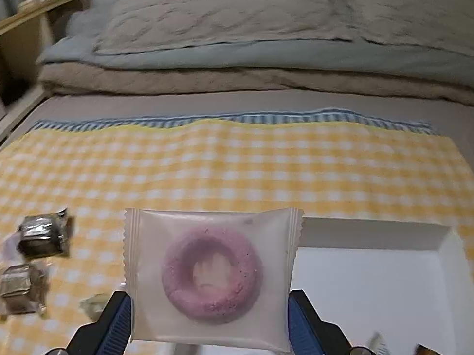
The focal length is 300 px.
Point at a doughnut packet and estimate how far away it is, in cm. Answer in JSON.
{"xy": [209, 278], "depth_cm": 10.5}
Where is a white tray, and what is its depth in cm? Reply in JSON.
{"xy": [401, 280], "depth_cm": 29.7}
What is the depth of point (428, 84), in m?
0.57
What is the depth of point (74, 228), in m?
0.43
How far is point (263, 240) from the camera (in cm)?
10.4
